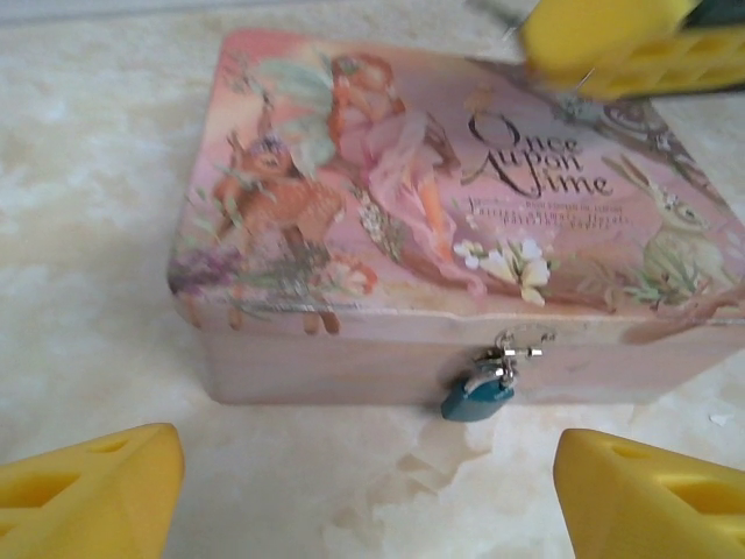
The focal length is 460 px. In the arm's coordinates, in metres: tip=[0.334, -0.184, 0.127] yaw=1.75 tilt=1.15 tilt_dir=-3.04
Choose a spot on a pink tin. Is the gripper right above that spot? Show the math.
Pink tin: at (397, 206)
Spot straight below the gripper: (316, 548)
Gap right in the image ≈ 0.015 m
Gap up in the image ≈ 0.103 m
Image right, in the arm's axes = (cos(yaw), sin(yaw)) = (cos(1.75), sin(1.75)) = (-0.178, 0.984)
Image up, in the arm's axes = (-sin(yaw), cos(yaw)) = (-0.984, -0.178)
Move = gap right · image right + gap up · image up = 0.015 · (-0.178, 0.984) + 0.103 · (-0.984, -0.178) = (-0.104, -0.004) m
Target = tip + move = (0.334, -0.184) + (-0.104, -0.004) = (0.230, -0.188) m
Length of the move = √((-0.104)² + (-0.004)²) = 0.104 m
Lined up (within 0.02 m)? 0.104 ≥ 0.02, so no
